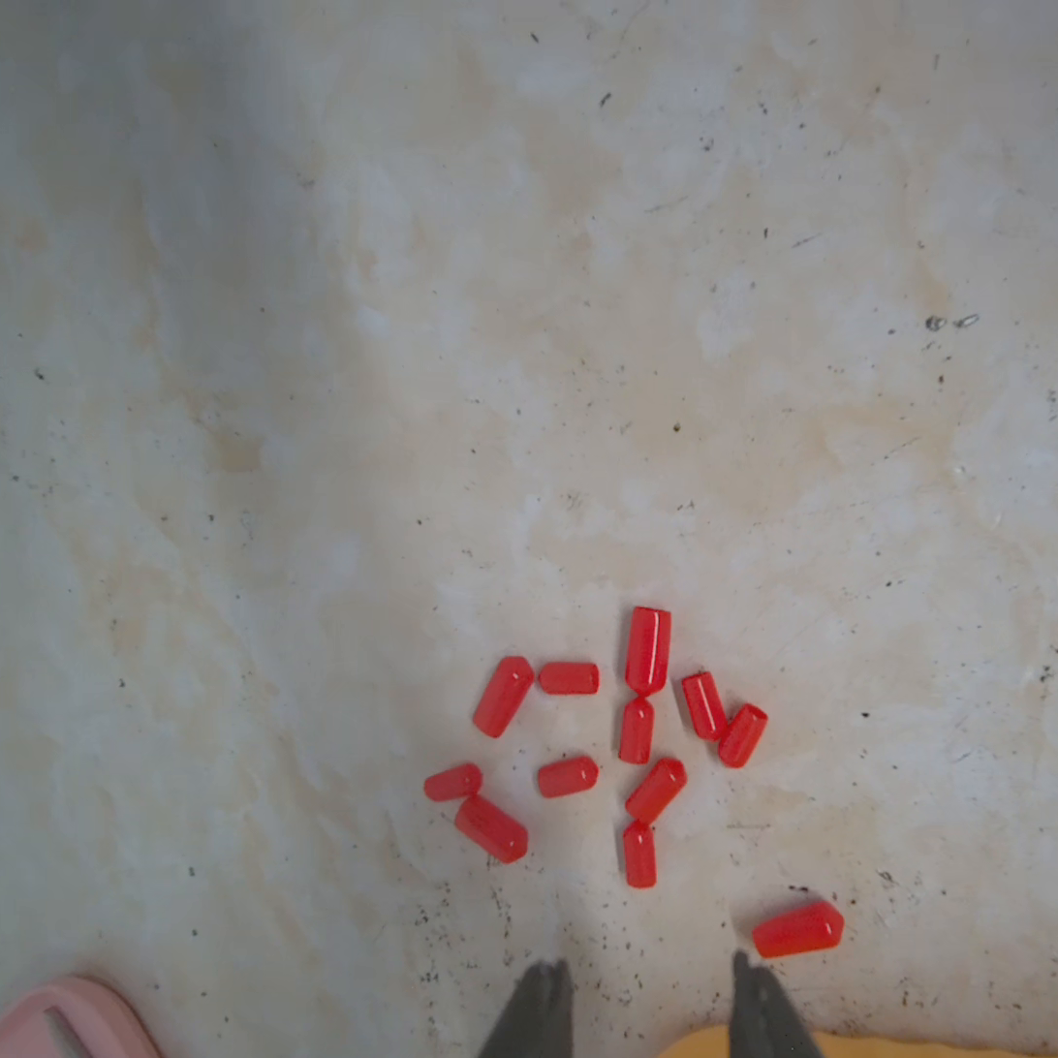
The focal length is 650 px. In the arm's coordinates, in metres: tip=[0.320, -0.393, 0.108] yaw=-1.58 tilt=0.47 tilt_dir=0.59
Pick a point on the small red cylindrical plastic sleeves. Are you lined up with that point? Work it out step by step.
Small red cylindrical plastic sleeves: pixel (568, 778)
Spot straight below the gripper: (711, 767)
Offset right in the picture ≈ -0.041 m
Offset up in the picture ≈ -0.004 m
Picture right, in the arm's axes = (cos(yaw), sin(yaw)) = (cos(-1.58), sin(-1.58)) = (-0.009, -1.000)
Picture up, in the arm's axes = (-sin(yaw), cos(yaw)) = (1.000, -0.009)
Move = offset right · picture right + offset up · picture up = -0.041 · (-0.009, -1.000) + (-0.004) · (1.000, -0.009) = (-0.004, 0.041) m
New position = tip + move = (0.320, -0.393) + (-0.004, 0.041) = (0.316, -0.352) m
Length of the move = √((-0.004)² + 0.041²) = 0.041 m
Lined up (within 0.02 m)? 0.041 ≥ 0.02, so no
